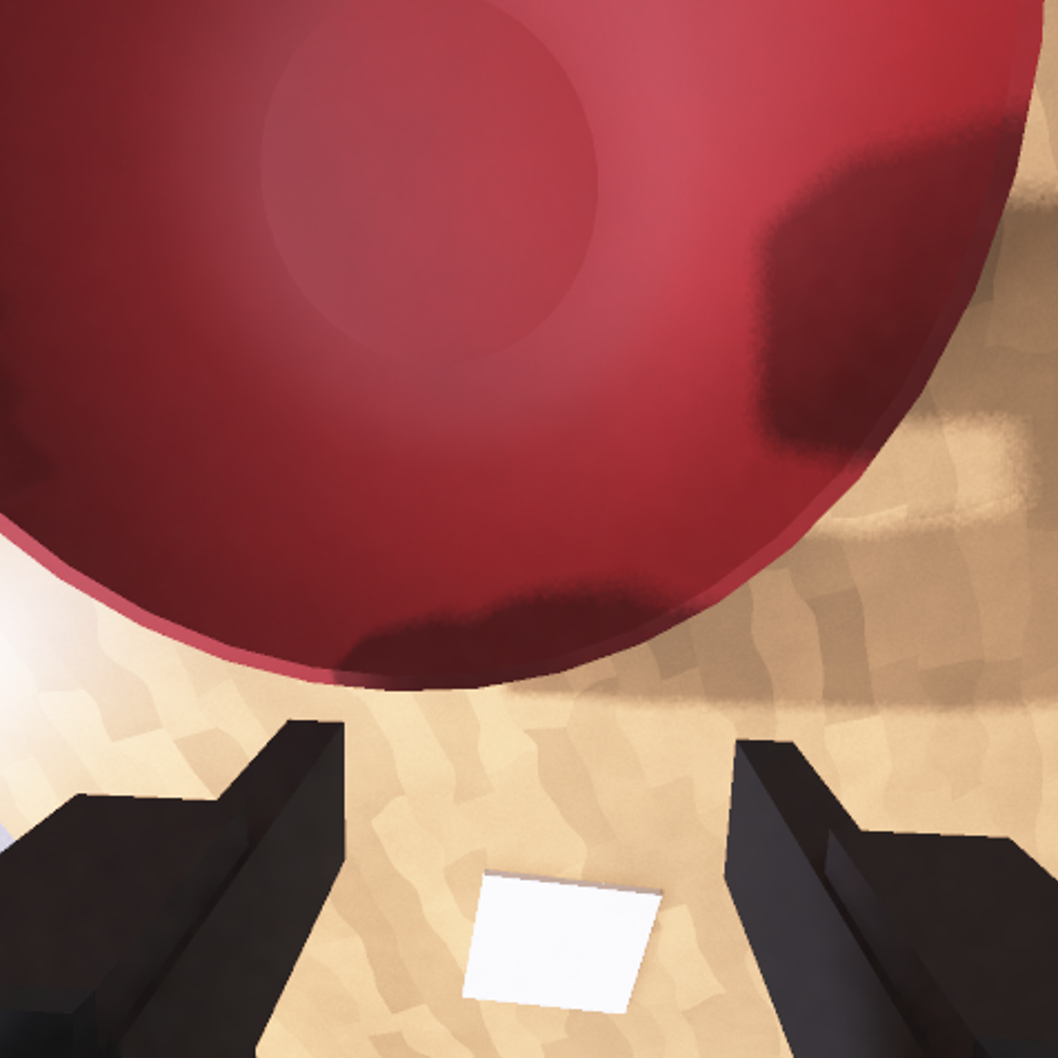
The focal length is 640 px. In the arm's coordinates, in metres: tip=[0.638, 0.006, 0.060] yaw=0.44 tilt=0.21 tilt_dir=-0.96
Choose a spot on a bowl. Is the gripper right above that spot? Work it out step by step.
Bowl: at (410, 292)
Where the gripper would land: (533, 610)
Gap right in the picture ≈ -0.027 m
Gap up in the picture ≈ 0.075 m
Picture right, in the arm's axes = (cos(yaw), sin(yaw)) = (cos(0.44), sin(0.44)) = (0.905, 0.426)
Picture up, in the arm's axes = (-sin(yaw), cos(yaw)) = (-0.426, 0.905)
Move = gap right · picture right + gap up · picture up = -0.027 · (0.905, 0.426) + 0.075 · (-0.426, 0.905) = (-0.056, 0.056) m
New position = tip + move = (0.638, 0.006) + (-0.056, 0.056) = (0.582, 0.062) m
Length of the move = √((-0.056)² + 0.056²) = 0.079 m
Lined up (within 0.02 m)? 0.079 ≥ 0.02, so no
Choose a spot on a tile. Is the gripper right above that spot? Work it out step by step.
Tile: at (559, 941)
Where the gripper would land: (533, 610)
Gap right in the picture ≈ 0.011 m
Gap up in the picture ≈ -0.113 m
Picture right, in the arm's axes = (cos(yaw), sin(yaw)) = (cos(0.44), sin(0.44)) = (0.905, 0.426)
Picture up, in the arm's axes = (-sin(yaw), cos(yaw)) = (-0.426, 0.905)
Move = gap right · picture right + gap up · picture up = 0.011 · (0.905, 0.426) + (-0.113) · (-0.426, 0.905) = (0.058, -0.098) m
New position = tip + move = (0.638, 0.006) + (0.058, -0.098) = (0.696, -0.092) m
Length of the move = √(0.058² + (-0.098)²) = 0.114 m
Lined up (within 0.02 m)? 0.114 ≥ 0.02, so no
